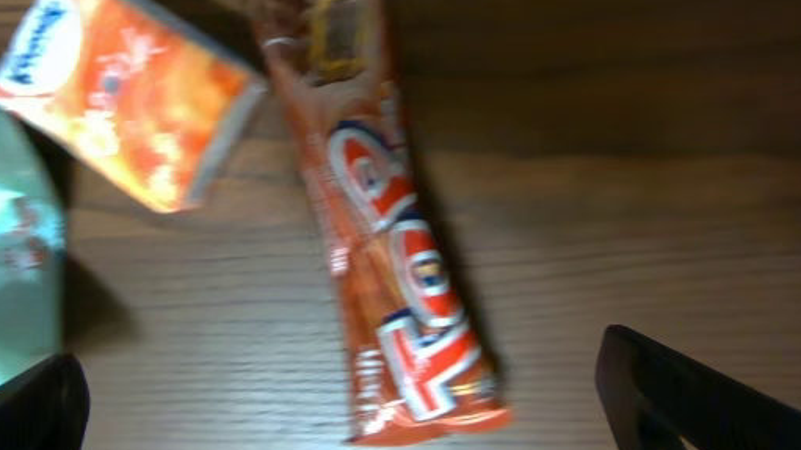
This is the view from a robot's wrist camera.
From the camera's view, which side of the gripper is the orange foil-wrapped snack bar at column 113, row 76 not on, right or left?
Answer:
Right
If the gripper's lateral error is its position minus the orange foil-wrapped snack bar's, with rightward positive in the camera view, is that error positive or negative?
Answer:
Positive
